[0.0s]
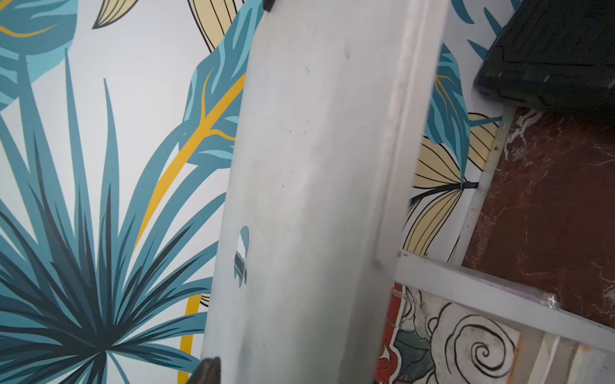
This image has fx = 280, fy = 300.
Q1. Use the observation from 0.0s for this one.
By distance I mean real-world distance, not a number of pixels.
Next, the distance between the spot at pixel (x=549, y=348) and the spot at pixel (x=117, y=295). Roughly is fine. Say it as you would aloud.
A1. Forty-one centimetres

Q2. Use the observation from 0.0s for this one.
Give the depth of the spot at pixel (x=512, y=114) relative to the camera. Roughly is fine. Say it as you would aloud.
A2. Fifty centimetres

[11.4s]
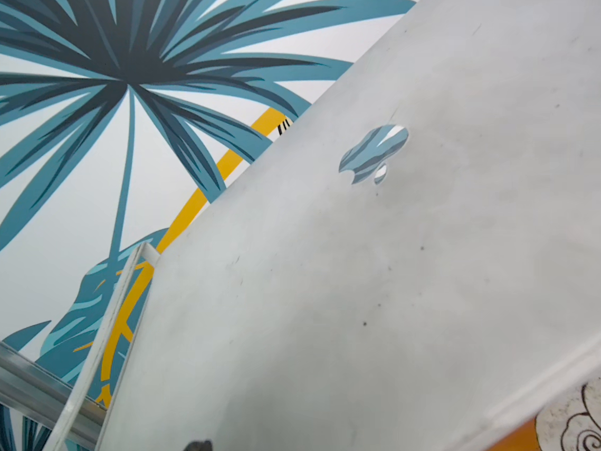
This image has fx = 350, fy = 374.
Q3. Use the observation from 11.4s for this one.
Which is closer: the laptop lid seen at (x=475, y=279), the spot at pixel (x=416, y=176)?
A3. The laptop lid seen at (x=475, y=279)

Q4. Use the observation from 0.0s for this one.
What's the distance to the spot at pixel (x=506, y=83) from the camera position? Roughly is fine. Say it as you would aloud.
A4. Forty-three centimetres

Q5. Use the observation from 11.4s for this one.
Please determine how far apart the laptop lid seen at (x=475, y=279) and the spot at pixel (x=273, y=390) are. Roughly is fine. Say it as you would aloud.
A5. Seven centimetres

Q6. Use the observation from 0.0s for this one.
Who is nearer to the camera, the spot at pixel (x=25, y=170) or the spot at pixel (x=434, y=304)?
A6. The spot at pixel (x=434, y=304)

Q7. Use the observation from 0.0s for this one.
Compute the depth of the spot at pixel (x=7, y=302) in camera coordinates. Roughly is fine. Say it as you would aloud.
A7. Twenty-eight centimetres

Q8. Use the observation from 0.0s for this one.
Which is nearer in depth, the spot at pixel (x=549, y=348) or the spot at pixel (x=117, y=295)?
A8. The spot at pixel (x=549, y=348)

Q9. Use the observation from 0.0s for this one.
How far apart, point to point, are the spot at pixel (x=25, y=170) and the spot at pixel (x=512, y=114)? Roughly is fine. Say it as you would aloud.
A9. Sixty-eight centimetres

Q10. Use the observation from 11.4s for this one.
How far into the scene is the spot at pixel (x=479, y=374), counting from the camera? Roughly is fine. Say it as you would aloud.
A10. Eight centimetres

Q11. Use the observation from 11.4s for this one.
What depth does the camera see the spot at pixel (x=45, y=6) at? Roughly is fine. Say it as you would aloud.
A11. Twenty-six centimetres

